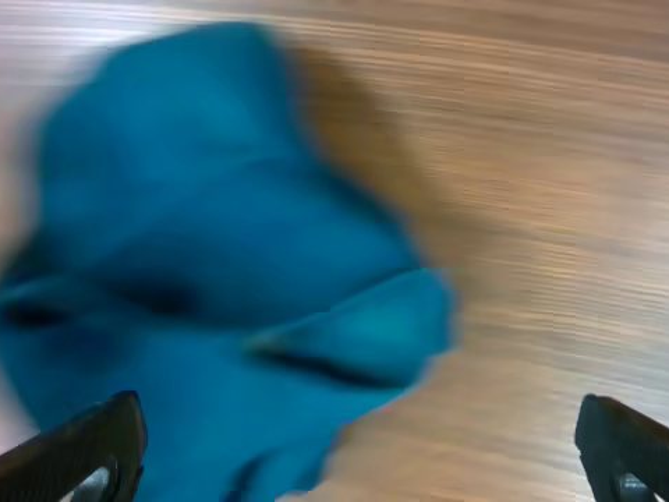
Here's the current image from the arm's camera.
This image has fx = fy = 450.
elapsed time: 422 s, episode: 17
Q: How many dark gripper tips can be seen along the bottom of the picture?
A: Two
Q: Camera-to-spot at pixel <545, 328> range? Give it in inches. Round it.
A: 10 in
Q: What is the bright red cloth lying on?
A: The cloth is blue, not red; it's on a wood-grain surface.
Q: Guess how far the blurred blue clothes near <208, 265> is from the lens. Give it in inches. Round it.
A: 11 in
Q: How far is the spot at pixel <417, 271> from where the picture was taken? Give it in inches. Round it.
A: 10 in
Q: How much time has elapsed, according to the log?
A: 422 s
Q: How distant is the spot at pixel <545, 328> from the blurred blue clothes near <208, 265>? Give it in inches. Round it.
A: 8 in
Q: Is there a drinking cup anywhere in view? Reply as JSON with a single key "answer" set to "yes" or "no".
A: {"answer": "no"}
